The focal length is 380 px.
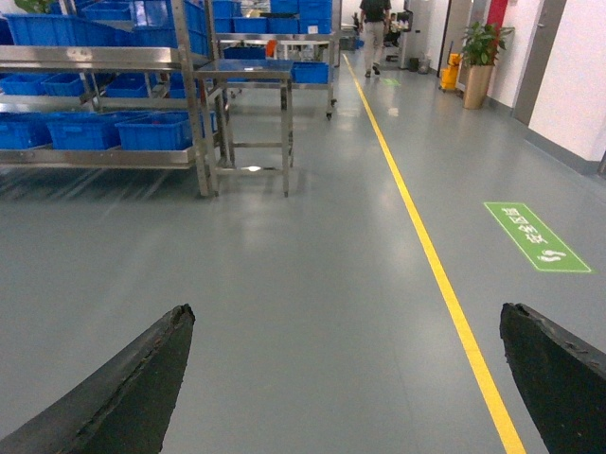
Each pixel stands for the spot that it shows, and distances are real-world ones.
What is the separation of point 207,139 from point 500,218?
1.842 m

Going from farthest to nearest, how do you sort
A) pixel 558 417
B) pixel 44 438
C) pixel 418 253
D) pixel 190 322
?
pixel 418 253 → pixel 190 322 → pixel 558 417 → pixel 44 438

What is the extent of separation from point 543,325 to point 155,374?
8.7 cm

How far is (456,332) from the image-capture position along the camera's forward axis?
146.7 cm

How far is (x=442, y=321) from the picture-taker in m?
1.520

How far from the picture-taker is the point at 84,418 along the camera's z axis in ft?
0.206

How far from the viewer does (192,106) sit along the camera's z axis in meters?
2.171

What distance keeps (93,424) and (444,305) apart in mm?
1680

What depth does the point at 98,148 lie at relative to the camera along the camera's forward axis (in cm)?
226.5

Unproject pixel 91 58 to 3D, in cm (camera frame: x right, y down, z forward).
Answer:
(-112.2, -91.0, 194.6)

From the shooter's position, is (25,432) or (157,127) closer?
(25,432)

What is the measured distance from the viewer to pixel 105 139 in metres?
2.269

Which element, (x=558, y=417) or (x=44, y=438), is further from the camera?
(x=558, y=417)

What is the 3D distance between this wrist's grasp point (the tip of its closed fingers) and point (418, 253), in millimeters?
1930

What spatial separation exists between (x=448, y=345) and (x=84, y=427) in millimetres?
1502

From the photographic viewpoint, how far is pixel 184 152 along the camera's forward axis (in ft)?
7.249

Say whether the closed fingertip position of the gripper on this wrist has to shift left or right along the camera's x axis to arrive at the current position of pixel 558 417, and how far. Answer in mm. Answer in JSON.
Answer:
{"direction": "right", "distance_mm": 44}

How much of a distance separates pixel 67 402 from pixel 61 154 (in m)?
2.624

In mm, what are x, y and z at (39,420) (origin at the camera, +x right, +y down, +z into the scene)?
(-44, 30, 62)

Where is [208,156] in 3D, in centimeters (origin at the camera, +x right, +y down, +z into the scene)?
(-63.4, -49.2, 238.9)

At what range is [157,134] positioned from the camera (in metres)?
2.181

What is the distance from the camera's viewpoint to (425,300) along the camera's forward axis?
1.632 metres

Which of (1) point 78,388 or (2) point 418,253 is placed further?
(2) point 418,253

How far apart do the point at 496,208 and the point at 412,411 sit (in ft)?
5.494

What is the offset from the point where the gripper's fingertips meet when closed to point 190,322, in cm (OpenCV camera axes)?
(-4.1, 0.1, 0.1)

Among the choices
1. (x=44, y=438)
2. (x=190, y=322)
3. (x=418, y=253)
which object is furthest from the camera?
(x=418, y=253)

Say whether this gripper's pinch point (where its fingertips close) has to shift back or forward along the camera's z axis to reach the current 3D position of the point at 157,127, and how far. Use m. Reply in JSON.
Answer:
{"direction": "forward", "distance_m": 2.063}
